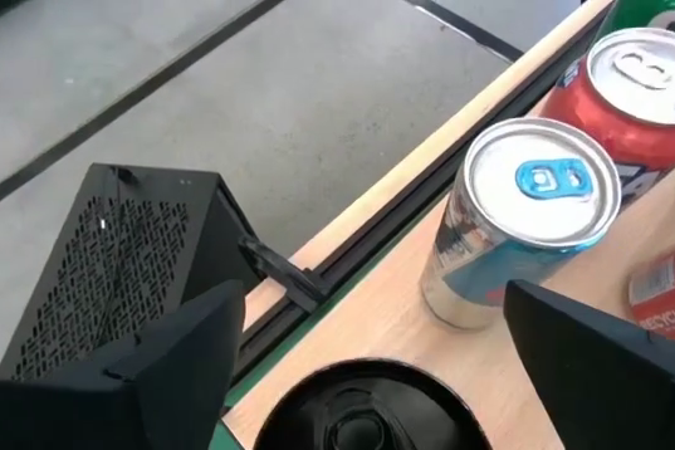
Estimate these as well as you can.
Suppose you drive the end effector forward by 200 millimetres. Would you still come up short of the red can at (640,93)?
no

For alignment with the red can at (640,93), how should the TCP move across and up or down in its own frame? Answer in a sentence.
117 millimetres to the right and 51 millimetres up should do it.

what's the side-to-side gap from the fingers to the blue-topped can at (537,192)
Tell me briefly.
My estimate is 60 millimetres to the right.

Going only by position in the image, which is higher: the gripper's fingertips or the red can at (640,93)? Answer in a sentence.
In the image, the red can at (640,93) appears higher than the gripper's fingertips.

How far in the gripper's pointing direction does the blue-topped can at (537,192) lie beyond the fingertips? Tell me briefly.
Looks like 42 millimetres.

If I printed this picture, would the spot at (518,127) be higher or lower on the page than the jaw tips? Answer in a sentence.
The spot at (518,127) is higher in the picture.

